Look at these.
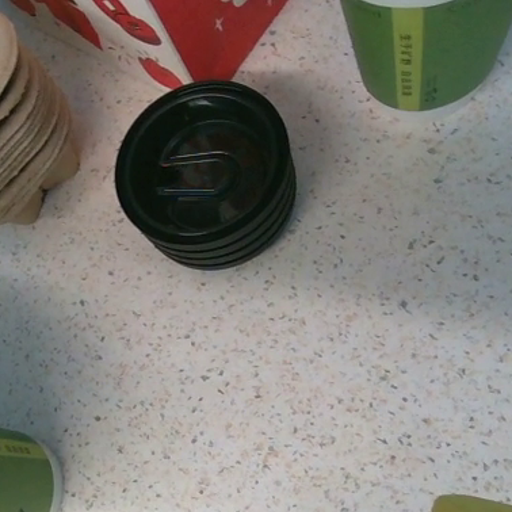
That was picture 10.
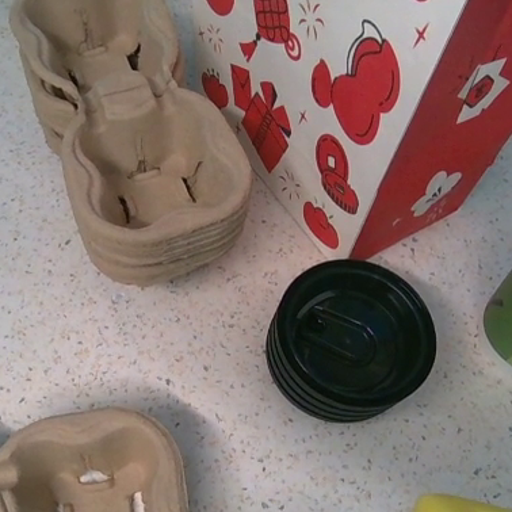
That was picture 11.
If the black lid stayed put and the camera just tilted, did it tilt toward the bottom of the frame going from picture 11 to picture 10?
Yes

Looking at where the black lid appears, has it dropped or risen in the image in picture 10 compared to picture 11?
Risen

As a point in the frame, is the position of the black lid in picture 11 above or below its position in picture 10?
Below

